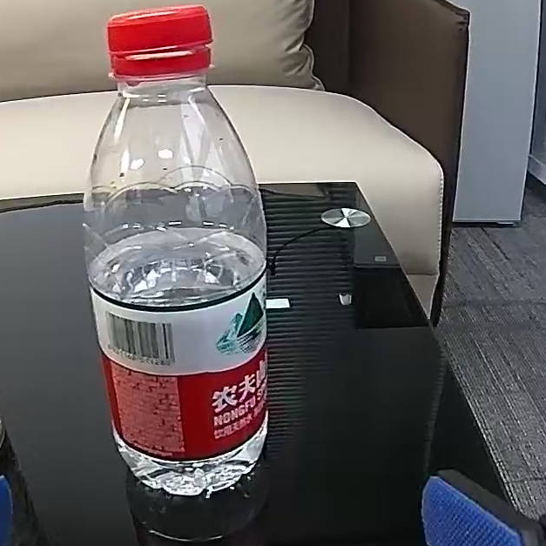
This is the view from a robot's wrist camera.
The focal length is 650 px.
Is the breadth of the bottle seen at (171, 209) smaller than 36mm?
no
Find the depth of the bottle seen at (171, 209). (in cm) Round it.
Maybe 21cm.
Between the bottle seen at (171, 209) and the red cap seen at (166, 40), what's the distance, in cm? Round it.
Straight line: 5cm.
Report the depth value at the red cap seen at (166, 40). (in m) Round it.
The depth is 0.19m.
